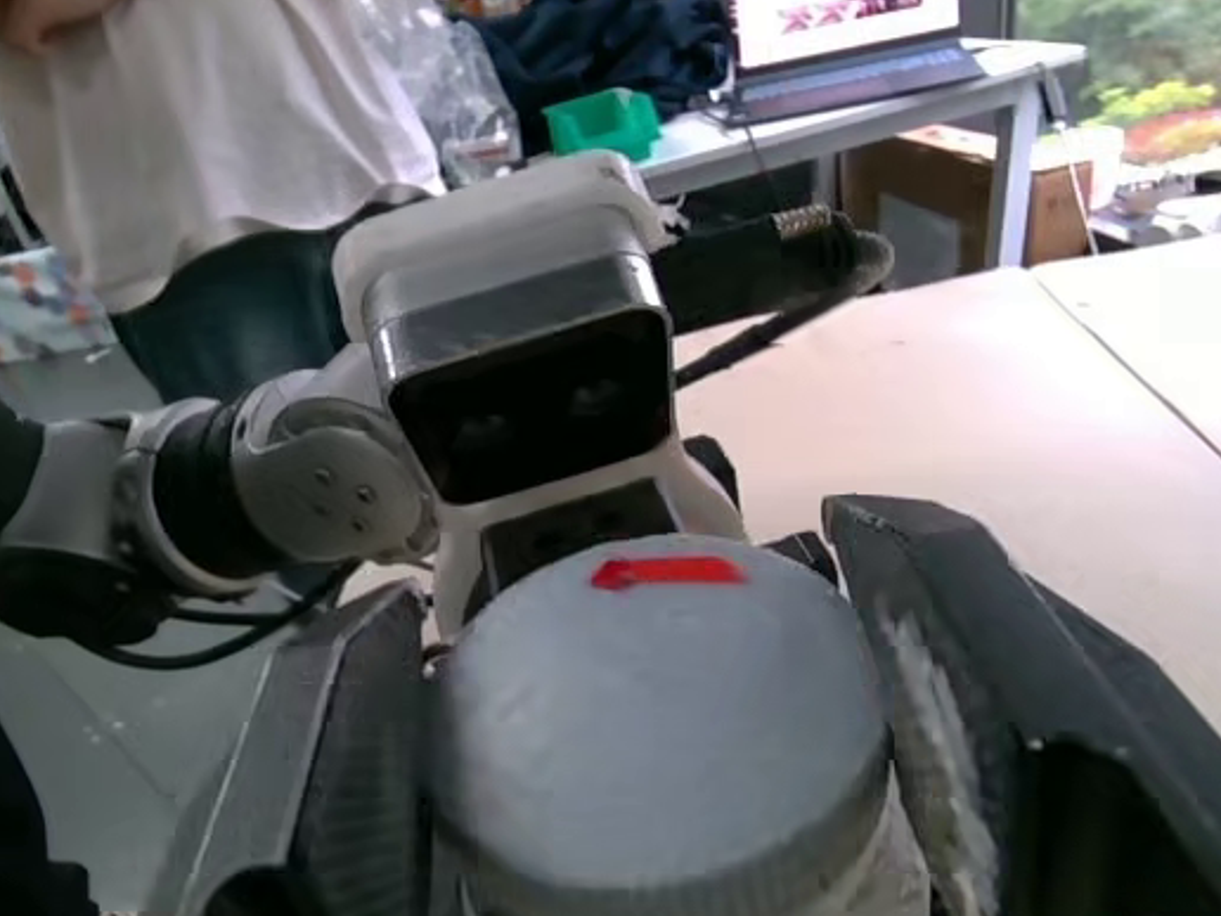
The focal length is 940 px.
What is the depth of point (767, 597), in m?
0.094
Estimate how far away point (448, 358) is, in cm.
12.4
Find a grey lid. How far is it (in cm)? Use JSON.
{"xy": [661, 758], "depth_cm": 8.2}
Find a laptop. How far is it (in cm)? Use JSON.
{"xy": [829, 36], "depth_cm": 120.7}
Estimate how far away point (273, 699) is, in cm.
7.9
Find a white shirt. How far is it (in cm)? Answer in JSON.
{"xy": [225, 107], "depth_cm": 88.3}
